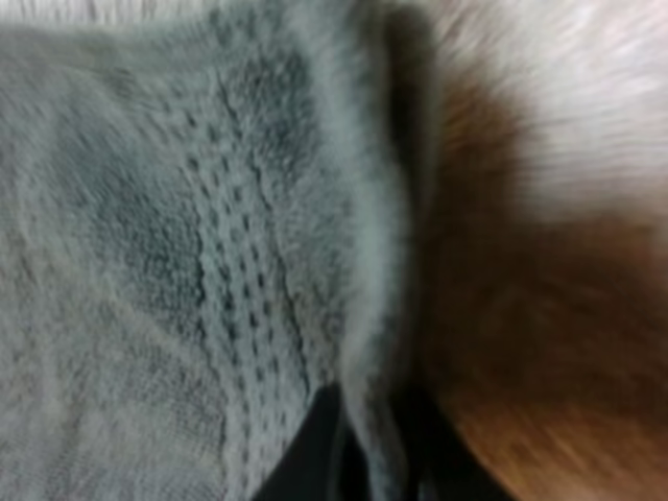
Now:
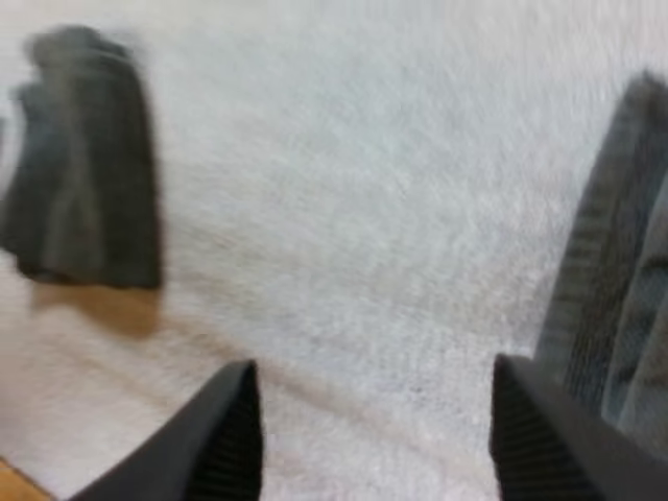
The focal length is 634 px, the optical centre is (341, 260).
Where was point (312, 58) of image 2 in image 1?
out of view
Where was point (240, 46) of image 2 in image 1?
out of view
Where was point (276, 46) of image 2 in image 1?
out of view
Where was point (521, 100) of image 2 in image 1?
out of view
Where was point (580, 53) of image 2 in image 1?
out of view
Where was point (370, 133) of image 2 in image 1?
out of view
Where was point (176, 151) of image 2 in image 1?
out of view
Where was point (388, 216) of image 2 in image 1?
out of view
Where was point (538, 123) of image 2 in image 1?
out of view
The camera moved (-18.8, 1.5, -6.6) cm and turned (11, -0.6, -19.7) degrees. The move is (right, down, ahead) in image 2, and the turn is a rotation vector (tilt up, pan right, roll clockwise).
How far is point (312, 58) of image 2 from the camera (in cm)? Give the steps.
Match in image 1: out of view, so can't triangulate
Depth ≈ 32.7 cm
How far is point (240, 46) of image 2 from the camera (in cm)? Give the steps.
Match in image 1: out of view, so can't triangulate
Depth ≈ 35.4 cm
